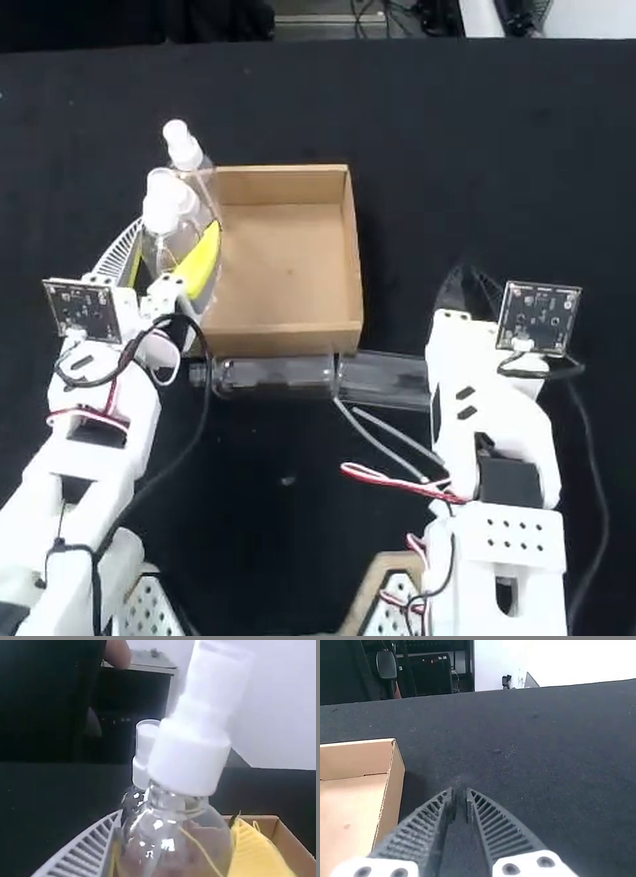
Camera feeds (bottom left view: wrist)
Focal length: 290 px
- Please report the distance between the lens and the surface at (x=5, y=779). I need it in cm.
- approximately 39.3 cm
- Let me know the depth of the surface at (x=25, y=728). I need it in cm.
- approximately 61.2 cm
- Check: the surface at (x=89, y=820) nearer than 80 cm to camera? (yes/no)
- yes
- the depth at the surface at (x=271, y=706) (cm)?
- approximately 100.8 cm
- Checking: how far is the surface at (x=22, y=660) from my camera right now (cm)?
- approximately 54.4 cm
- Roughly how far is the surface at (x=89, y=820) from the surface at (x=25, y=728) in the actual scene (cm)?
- approximately 36.1 cm
